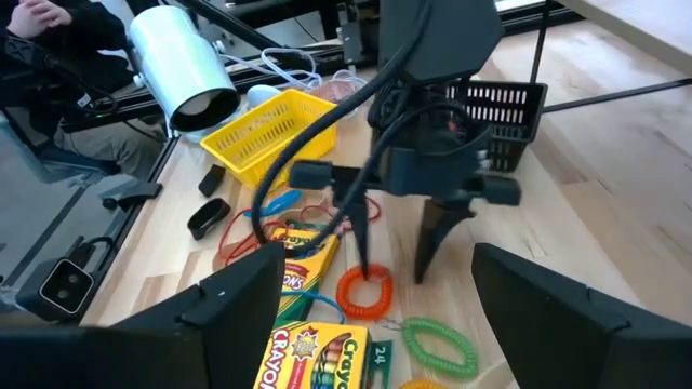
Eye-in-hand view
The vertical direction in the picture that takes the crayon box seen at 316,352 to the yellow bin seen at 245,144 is up.
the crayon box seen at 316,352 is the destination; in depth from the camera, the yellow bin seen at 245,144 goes closer
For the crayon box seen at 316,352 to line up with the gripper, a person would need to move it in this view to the right.
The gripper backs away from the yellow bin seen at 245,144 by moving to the right.
